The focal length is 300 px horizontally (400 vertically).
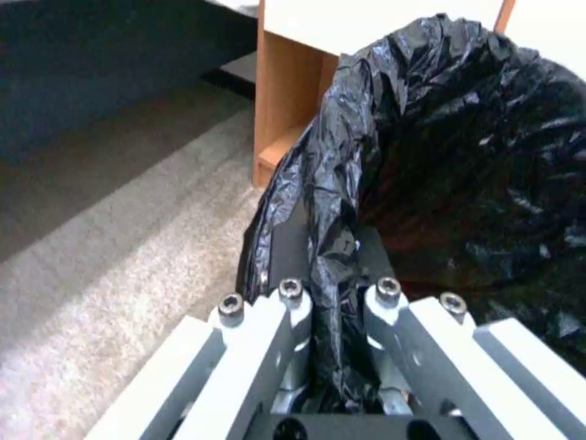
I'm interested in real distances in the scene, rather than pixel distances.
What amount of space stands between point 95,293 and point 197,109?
59.0 centimetres

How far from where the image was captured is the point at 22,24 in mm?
345

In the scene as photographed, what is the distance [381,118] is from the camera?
0.458 ft

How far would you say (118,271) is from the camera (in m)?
0.533

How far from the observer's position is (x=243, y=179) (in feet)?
2.458

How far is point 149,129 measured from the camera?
0.848 metres

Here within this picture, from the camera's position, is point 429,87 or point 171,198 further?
point 171,198

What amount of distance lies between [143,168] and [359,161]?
28.97 inches

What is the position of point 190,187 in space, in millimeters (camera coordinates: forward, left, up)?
(707, 239, 57)

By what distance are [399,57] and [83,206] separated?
690 mm

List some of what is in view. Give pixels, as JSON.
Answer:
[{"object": "black bag", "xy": [427, 152]}]

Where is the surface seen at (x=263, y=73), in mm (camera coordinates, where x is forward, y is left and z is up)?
(608, 58, 224)

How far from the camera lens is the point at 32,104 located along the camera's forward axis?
377mm

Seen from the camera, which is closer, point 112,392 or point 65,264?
point 112,392

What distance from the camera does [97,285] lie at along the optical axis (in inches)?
20.07

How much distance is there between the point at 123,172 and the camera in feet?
2.343

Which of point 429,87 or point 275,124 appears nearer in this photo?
point 429,87

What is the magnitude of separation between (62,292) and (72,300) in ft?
0.084
